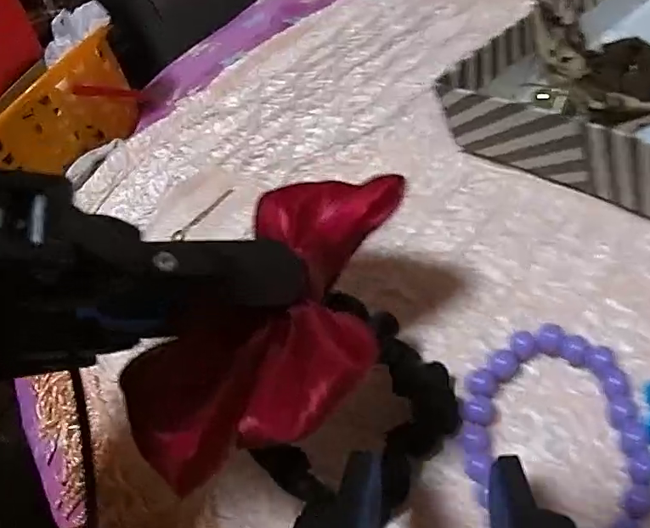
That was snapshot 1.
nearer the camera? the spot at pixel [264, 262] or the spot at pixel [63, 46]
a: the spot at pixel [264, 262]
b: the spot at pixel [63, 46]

a: the spot at pixel [264, 262]

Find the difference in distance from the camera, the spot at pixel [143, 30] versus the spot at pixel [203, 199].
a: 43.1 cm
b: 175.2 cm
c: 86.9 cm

c: 86.9 cm

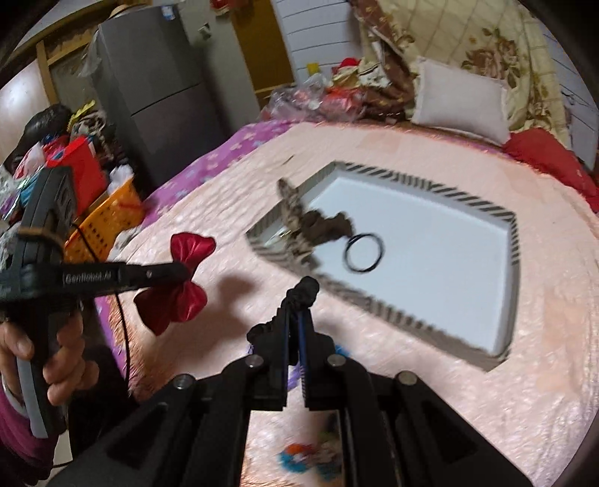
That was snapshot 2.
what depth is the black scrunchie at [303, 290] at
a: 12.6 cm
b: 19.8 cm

a: 12.6 cm

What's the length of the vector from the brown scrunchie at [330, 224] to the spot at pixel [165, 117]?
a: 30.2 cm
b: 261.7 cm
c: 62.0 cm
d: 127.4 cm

d: 127.4 cm

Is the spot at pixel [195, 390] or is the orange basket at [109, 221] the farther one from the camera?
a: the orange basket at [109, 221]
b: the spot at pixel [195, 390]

a: the orange basket at [109, 221]

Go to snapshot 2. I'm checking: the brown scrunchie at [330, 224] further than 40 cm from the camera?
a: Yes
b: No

b: No

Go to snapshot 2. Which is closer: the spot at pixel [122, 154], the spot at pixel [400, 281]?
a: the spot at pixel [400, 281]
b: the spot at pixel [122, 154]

a: the spot at pixel [400, 281]

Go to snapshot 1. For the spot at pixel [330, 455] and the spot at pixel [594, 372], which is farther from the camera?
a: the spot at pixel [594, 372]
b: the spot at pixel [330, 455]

b: the spot at pixel [330, 455]

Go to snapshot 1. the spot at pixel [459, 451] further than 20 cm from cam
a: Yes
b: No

b: No

